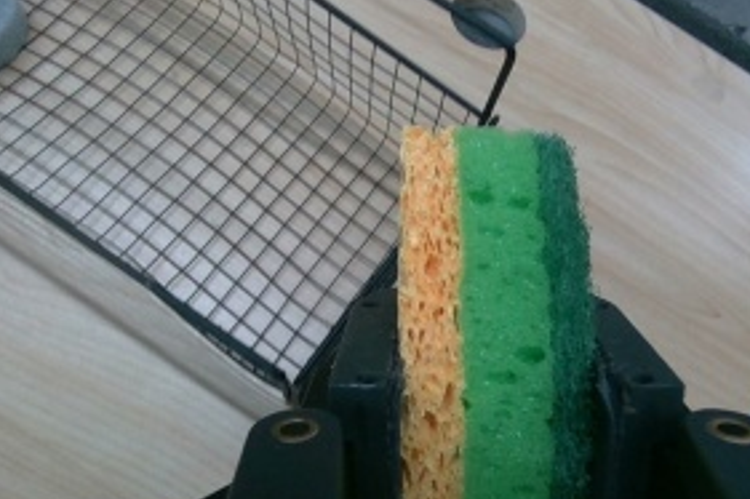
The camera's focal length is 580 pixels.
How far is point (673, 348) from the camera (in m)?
0.32
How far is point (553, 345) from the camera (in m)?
0.08
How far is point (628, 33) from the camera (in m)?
0.38
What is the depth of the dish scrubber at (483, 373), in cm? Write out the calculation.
True span ~ 2.5 cm
Endpoints: (403, 373), (587, 374)
Apparent span = sqrt((587 - 403)**2 + (374 - 373)**2) = 184 px
Depth = focal length * true span / apparent span = 580 * 2.5 / 184 = 7.9 cm
